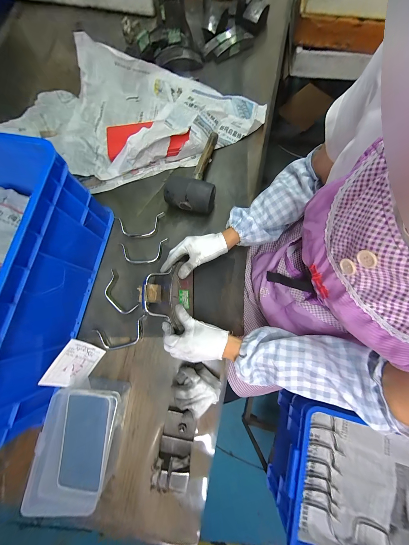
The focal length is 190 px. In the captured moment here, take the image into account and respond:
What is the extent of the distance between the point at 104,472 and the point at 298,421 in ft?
1.572

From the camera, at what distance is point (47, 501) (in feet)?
1.059

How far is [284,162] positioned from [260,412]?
1677mm

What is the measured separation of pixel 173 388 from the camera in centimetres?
38.0

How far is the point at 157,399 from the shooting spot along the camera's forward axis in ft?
1.351

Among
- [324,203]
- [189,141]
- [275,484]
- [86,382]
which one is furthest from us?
[275,484]

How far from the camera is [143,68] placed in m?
0.522

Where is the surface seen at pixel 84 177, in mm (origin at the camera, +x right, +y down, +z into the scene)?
(-324, -256, 519)

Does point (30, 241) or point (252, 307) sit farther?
point (252, 307)

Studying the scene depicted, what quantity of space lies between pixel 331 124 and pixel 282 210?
0.147m

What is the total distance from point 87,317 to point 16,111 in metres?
0.706

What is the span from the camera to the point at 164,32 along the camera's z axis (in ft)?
1.903

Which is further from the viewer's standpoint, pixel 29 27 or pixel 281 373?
pixel 29 27

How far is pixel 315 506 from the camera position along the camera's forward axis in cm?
52.4

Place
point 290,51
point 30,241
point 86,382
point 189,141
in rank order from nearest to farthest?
point 30,241 < point 86,382 < point 189,141 < point 290,51

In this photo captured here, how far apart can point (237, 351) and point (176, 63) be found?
0.815 metres

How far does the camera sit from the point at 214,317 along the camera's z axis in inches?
17.58

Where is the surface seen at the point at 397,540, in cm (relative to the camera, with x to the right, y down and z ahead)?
(51.2, 71.0, 50.8)

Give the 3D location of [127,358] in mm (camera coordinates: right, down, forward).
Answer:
(-172, 195, 432)

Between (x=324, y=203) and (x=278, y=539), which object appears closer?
(x=324, y=203)

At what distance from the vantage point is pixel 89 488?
13.54 inches

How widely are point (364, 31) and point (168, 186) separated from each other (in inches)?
44.06

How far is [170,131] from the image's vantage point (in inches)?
19.39
